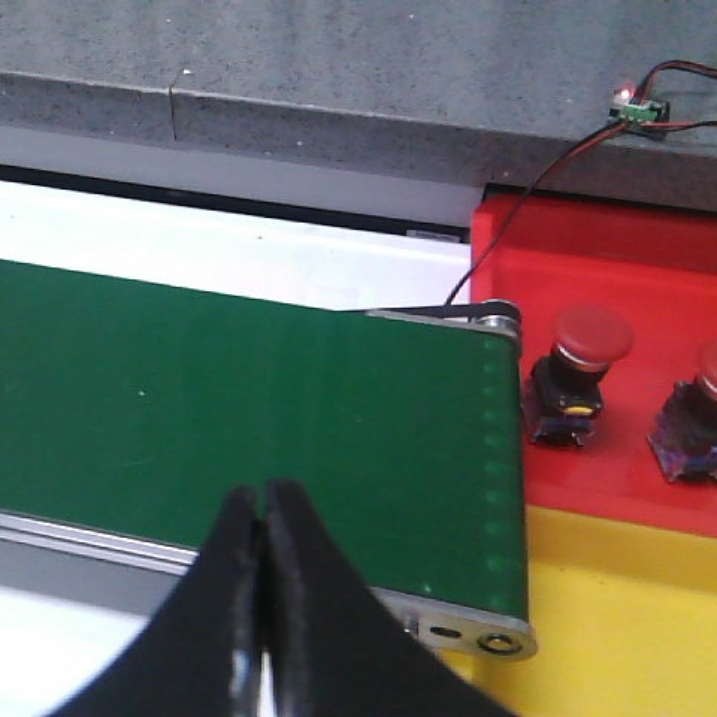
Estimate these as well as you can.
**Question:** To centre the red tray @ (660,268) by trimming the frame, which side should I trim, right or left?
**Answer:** left

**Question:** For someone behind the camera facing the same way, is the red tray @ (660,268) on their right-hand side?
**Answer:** yes

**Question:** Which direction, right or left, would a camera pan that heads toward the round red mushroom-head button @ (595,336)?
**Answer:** right

